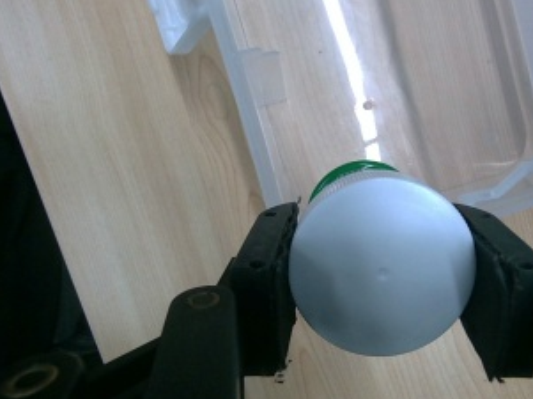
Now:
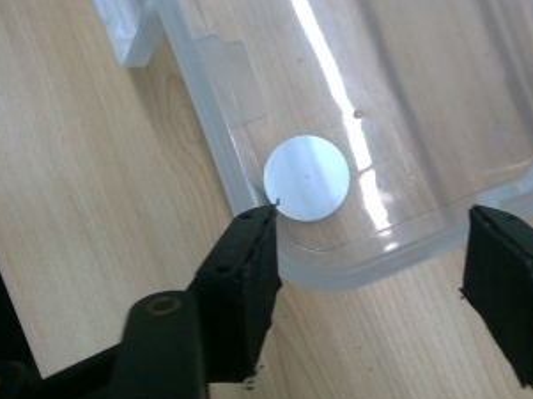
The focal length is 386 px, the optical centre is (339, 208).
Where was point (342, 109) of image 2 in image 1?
[354, 99]
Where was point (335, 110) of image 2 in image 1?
[348, 100]
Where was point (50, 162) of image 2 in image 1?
[92, 124]
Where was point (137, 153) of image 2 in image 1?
[169, 123]
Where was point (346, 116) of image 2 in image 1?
[357, 106]
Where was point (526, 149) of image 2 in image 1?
[512, 150]
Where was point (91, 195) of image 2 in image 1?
[127, 158]
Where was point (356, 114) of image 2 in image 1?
[366, 105]
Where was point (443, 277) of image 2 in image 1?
hidden
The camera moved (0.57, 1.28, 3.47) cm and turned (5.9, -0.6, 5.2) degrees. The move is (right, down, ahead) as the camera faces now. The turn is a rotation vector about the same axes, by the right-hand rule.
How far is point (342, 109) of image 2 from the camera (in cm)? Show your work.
In image 1: (354, 99)
Lens distortion: small
Corrected for the turn = (354, 99) rotated by (-5.9, 0.6, -5.2) degrees = (350, 140)
Shift in y = 140 - 109 = 31 px
Pixels from centre = 140 - 208 = -68 px
Depth = (focal length * move down - pixels from centre * move ahead) / shift = (386 * 1.28 - (-68) * 3.47) / 31 = (494.08 - (-235.96)) / 31 = 730.04 / 31 = 23.5 cm
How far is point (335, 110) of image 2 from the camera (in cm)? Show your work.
In image 1: (348, 100)
Lens distortion: small
Corrected for the turn = (348, 100) rotated by (-5.9, 0.6, -5.2) degrees = (344, 141)
Shift in y = 141 - 110 = 31 px
Pixels from centre = 141 - 208 = -67 px
Depth = (focal length * move down - pixels from centre * move ahead) / shift = (386 * 1.28 - (-67) * 3.47) / 31 = (494.08 - (-232.49)) / 31 = 726.57 / 31 = 23.4 cm
